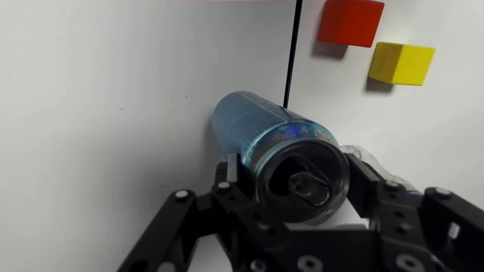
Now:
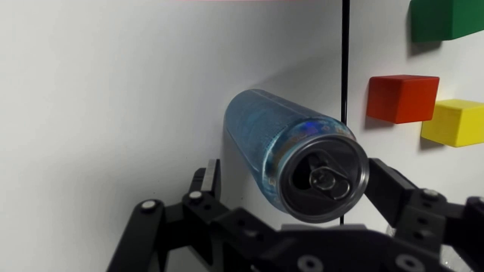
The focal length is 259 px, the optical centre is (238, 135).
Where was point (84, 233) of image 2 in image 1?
[30, 94]
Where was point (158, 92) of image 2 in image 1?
out of view
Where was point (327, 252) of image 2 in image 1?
on the gripper
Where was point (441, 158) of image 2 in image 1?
[385, 104]
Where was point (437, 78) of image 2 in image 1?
[381, 4]
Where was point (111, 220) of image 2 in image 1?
[57, 87]
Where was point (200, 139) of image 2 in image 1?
[151, 24]
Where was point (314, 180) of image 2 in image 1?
moved
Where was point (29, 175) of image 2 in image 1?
out of view
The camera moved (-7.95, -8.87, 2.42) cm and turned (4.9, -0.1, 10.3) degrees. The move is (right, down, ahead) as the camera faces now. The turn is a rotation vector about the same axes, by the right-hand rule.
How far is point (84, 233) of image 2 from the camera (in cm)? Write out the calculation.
Match in image 1: (30, 94)
Lens distortion: small
Corrected for the turn = (30, 94) rotated by (-4.9, 0.1, -10.3) degrees = (30, 154)
Parallax in y = 154 - 233 = -79 px
Pixels from centre = 154 - 135 = 19 px
Depth = (focal length * move down - pixels from centre * move ahead) / parallax = (259 * (-8.87) - 19 * 2.42) / (-79) = (-2297.33 - 45.98) / (-79) = -2343.31 / (-79) = 29.7 cm
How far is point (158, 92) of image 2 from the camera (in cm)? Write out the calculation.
Match in image 1: out of view, so can't triangulate
Depth ~ 26.7 cm
